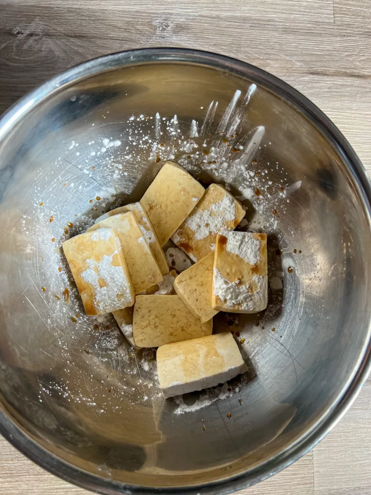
[request] So how far is the tofu block at (198, 364) from the point at (280, 172)? No need to be exact.
[reply] Somewhere around 16 cm.
[request] The point at (203, 20) is how far from the point at (268, 197)? No need to be exact.
[reply] roughly 15 cm
[request] Work out how far the point at (269, 87) is from the camera's viewpoint. No need to be exact.
[reply] The depth is 35 cm.
[request] is the tofu block at (198, 364) further away than 60 cm from cam
[reply] no
[request] i need the depth for the point at (280, 172)
No need to be exact.
[reply] It's about 39 cm away.
